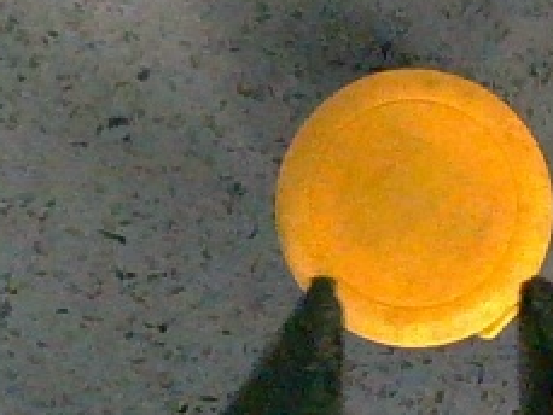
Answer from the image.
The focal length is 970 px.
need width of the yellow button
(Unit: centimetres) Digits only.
3.6
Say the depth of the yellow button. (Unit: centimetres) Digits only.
12.3
